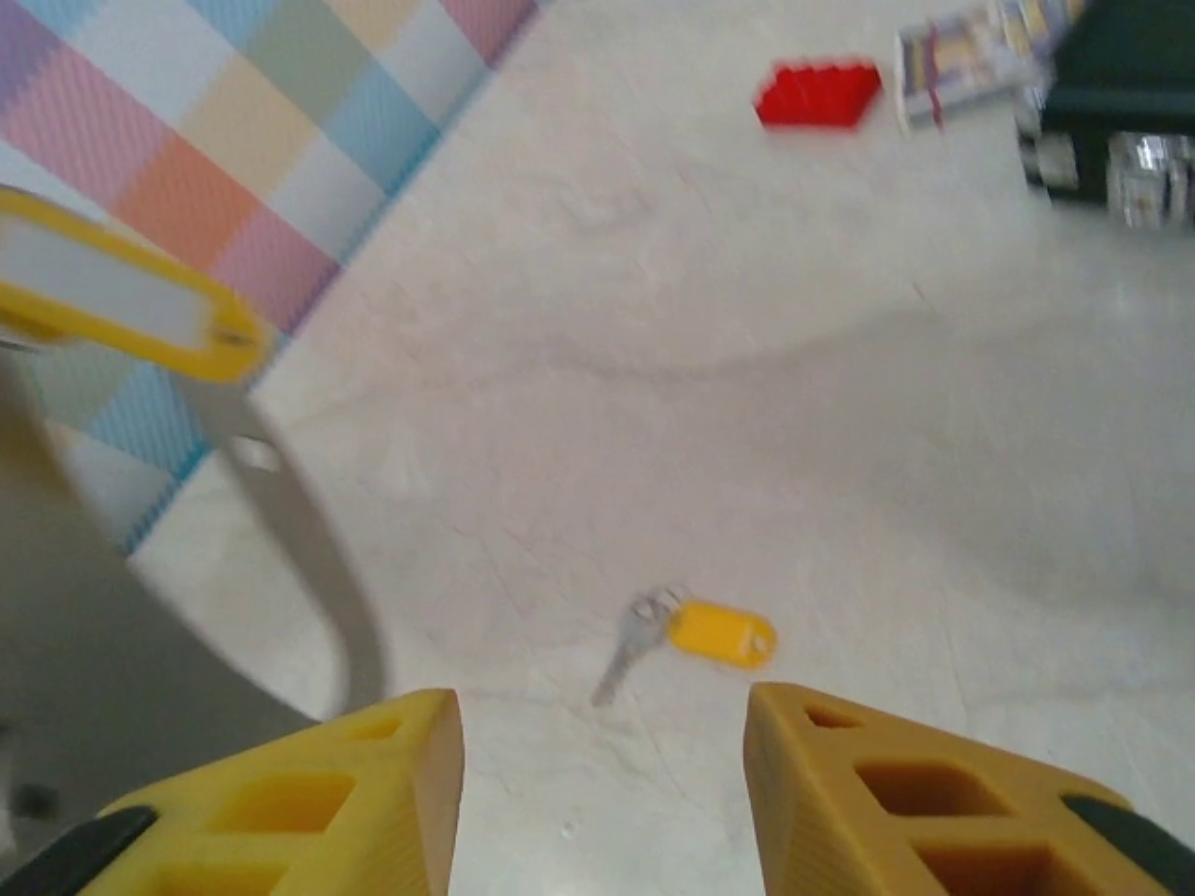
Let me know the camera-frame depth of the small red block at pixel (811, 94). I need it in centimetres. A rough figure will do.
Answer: Close to 41 cm.
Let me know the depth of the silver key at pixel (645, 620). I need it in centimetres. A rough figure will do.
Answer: Close to 34 cm.
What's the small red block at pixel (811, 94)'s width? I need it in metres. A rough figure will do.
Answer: I'd say 0.04 m.
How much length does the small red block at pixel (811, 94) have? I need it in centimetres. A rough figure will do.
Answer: About 6 cm, I think.
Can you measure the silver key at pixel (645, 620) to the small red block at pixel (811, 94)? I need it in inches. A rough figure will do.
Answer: Straight line: 12 in.
